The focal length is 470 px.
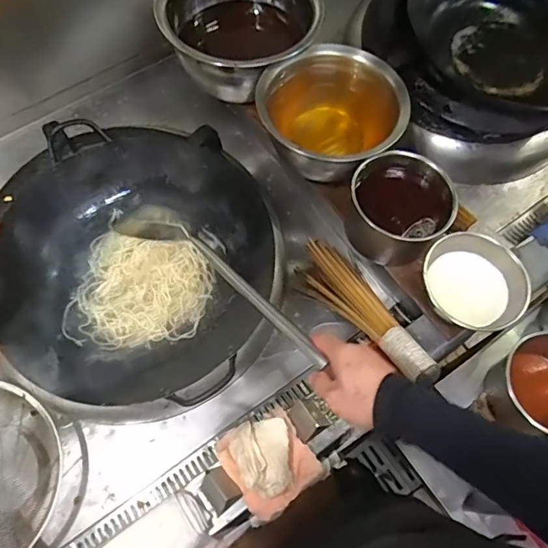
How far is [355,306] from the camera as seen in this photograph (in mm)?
776

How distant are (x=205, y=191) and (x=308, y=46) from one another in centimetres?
32.6

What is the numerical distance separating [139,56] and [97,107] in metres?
0.156

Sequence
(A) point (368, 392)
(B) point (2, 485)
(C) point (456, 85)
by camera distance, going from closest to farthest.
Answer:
(A) point (368, 392)
(B) point (2, 485)
(C) point (456, 85)

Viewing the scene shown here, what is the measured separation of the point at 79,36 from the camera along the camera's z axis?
104.4 centimetres

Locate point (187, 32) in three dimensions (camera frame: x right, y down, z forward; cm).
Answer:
(-17.7, -49.2, 95.4)

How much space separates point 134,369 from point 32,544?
27.8 centimetres

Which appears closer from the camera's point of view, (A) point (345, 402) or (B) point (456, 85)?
(A) point (345, 402)

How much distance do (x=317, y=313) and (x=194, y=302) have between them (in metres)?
0.225

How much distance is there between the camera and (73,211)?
2.620 ft

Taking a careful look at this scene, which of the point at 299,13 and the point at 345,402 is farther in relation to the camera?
the point at 299,13

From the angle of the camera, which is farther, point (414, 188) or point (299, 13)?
point (299, 13)

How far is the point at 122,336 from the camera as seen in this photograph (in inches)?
29.05

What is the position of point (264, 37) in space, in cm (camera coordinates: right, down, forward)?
(-2.1, -52.7, 104.5)

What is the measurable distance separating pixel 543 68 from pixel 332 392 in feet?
2.736

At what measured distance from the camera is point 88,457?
764 mm

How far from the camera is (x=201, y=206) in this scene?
2.634 ft

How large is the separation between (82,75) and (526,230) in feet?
3.300

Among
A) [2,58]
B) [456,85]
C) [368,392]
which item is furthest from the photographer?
[2,58]

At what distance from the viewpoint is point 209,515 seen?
65.7 cm

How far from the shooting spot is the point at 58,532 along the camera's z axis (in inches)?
28.07

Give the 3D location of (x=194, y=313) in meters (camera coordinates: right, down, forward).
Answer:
(-0.129, 0.063, 0.756)

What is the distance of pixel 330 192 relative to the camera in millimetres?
865
